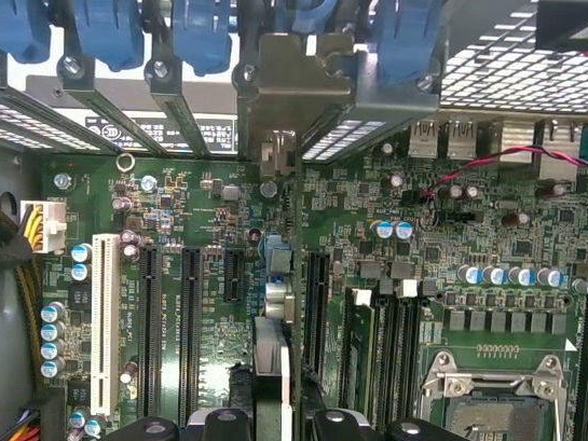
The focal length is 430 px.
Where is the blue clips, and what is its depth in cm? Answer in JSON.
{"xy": [107, 22], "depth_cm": 8.2}
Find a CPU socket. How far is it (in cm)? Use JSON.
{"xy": [491, 394], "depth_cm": 21.5}
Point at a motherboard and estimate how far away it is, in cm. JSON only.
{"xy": [192, 200], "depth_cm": 20.7}
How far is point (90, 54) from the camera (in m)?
0.088
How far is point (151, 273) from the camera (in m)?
0.207
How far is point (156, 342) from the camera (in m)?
0.211
